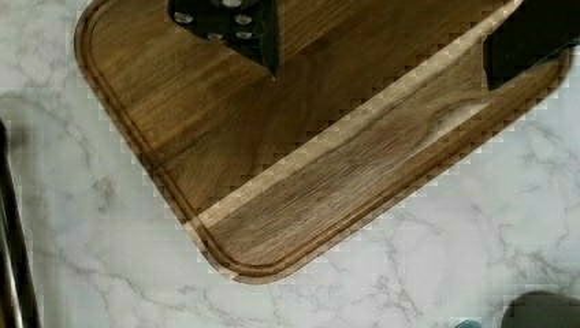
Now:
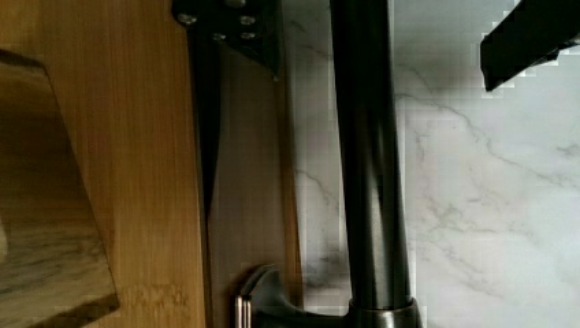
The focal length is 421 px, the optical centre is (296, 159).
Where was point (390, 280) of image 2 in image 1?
out of view
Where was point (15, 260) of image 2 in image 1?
out of view
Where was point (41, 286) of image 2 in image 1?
out of view
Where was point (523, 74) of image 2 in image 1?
[154, 251]
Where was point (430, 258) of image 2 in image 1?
out of view
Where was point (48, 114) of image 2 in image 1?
out of view
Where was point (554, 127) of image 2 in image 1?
[174, 278]
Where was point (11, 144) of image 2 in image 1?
out of view
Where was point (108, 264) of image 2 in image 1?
out of view
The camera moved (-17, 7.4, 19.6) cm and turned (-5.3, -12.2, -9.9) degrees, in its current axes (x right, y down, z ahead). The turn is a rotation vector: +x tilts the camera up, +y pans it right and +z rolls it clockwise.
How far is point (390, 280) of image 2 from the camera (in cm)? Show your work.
In image 1: out of view, so can't triangulate
Estimated depth ≈ 14.8 cm
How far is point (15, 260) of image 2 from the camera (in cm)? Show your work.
In image 1: out of view, so can't triangulate
Estimated depth ≈ 9.6 cm
